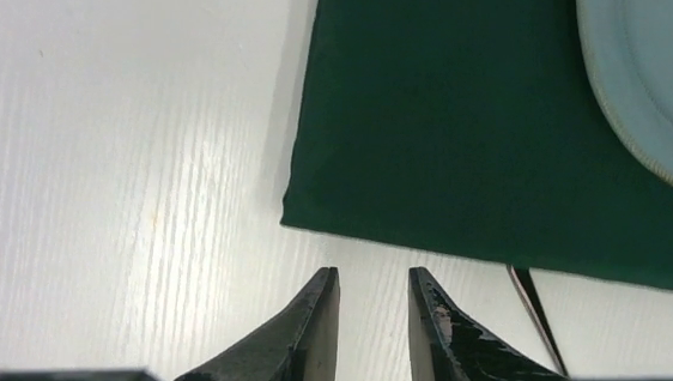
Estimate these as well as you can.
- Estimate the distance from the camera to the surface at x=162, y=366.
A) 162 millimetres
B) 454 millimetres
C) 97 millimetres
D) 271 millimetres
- D
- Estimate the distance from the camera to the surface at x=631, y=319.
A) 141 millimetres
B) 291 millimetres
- B
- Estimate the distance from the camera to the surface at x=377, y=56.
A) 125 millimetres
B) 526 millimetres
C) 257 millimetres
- C
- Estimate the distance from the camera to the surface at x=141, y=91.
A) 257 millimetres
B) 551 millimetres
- A
